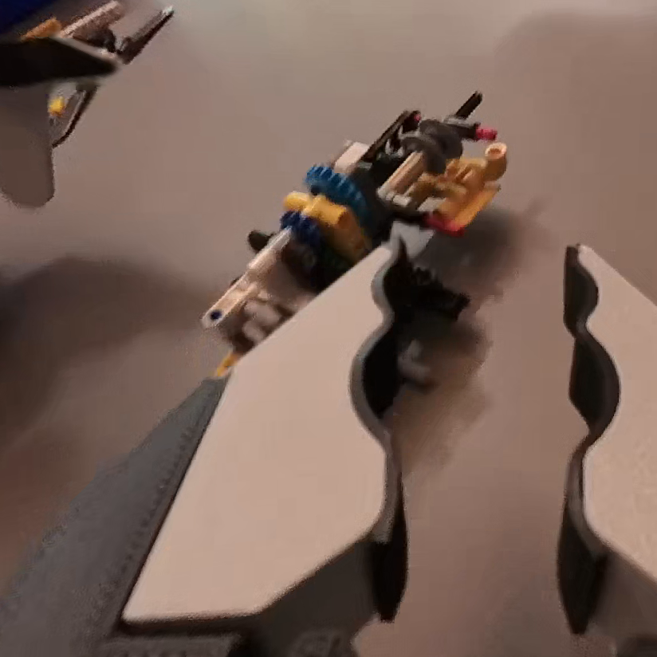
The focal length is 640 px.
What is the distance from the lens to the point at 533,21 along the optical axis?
1.024ft

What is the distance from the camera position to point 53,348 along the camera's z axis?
302 mm

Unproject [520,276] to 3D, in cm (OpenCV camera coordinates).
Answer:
(7.0, -1.9, 22.0)

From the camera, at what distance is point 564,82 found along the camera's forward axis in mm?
274

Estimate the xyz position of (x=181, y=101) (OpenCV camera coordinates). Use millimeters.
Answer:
(-76, -131, 398)

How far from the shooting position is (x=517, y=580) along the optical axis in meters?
0.163

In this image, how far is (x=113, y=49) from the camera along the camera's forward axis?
477mm

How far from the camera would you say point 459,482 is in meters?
0.186

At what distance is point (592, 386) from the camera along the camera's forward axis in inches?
3.87

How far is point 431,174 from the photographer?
224mm

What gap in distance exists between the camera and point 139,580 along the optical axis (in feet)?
0.243
